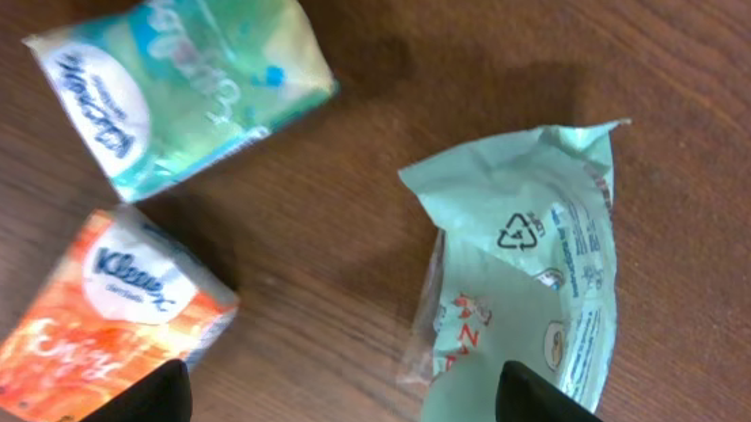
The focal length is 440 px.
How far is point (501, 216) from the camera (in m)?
0.123
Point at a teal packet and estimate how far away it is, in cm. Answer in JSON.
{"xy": [184, 75], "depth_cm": 11.9}
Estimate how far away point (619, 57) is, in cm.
15.4
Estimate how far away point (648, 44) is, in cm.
15.4
